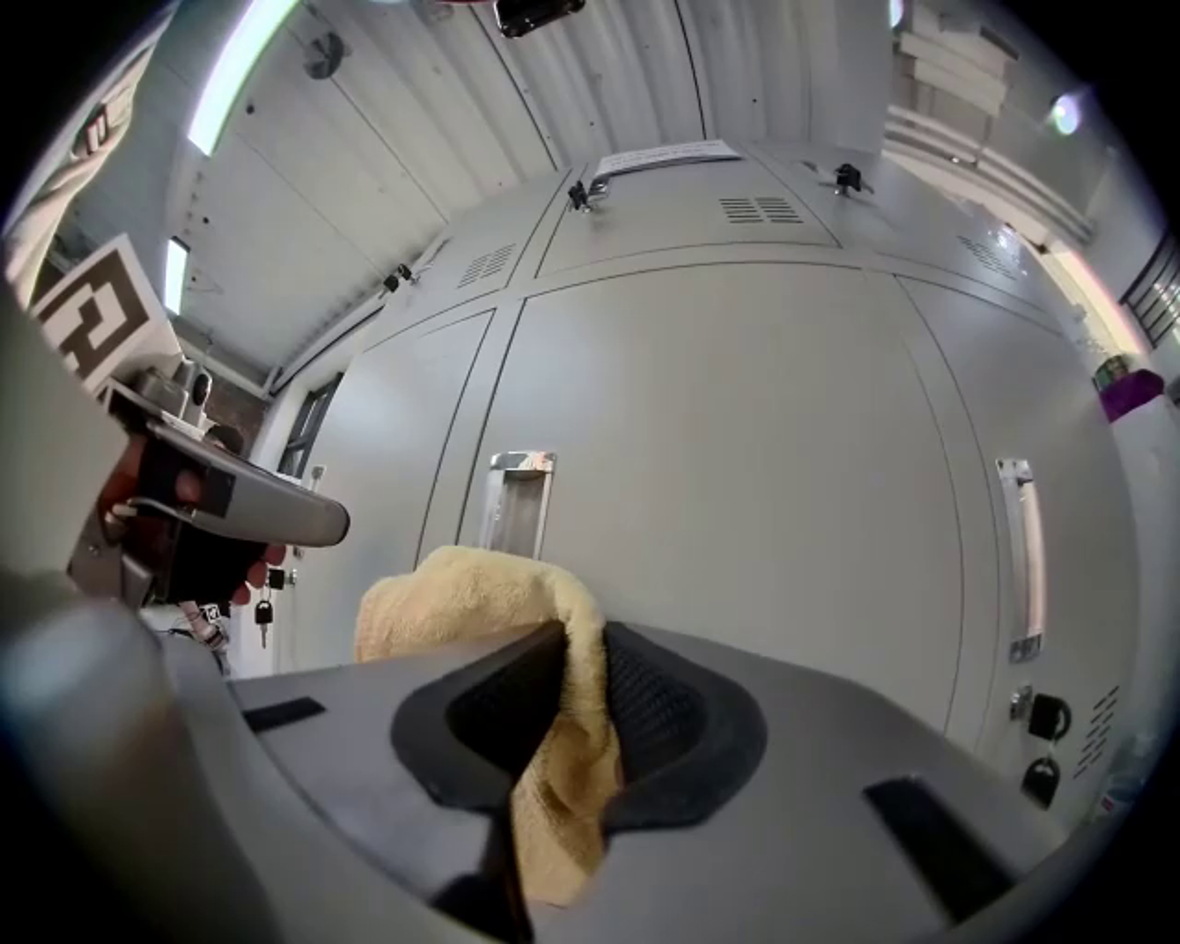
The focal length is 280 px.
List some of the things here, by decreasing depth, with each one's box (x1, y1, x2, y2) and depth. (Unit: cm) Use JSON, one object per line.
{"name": "gray metal cabinet", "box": [369, 171, 568, 345], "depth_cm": 28.9}
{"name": "gray metal cabinet", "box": [275, 312, 490, 671], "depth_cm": 21.1}
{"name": "gray metal cabinet", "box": [463, 264, 962, 730], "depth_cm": 11.2}

